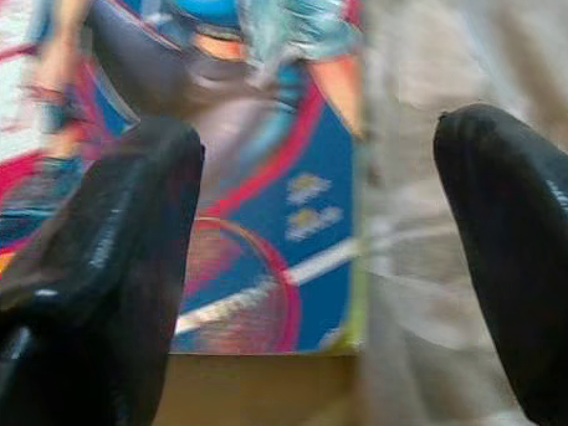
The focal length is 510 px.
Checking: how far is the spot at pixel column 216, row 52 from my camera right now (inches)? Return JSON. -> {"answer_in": 6.9}
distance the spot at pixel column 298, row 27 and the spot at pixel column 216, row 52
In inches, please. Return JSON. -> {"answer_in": 1.2}
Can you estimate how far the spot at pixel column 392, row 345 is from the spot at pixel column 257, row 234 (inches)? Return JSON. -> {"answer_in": 2.0}
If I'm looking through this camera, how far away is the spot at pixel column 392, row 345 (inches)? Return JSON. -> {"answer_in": 5.6}
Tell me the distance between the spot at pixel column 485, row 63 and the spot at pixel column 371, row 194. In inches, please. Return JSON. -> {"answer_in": 2.4}
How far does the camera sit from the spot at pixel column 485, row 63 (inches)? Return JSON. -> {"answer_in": 6.4}
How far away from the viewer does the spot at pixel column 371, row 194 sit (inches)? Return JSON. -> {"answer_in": 6.0}
